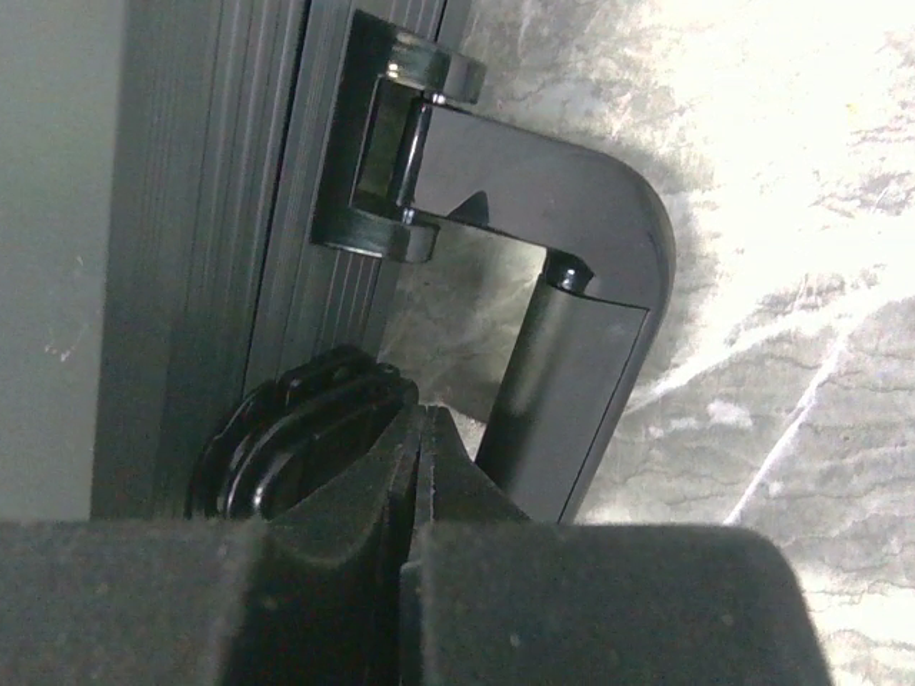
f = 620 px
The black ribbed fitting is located two inches from the end effector's fingertips.
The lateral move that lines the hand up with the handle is one inch to the right.
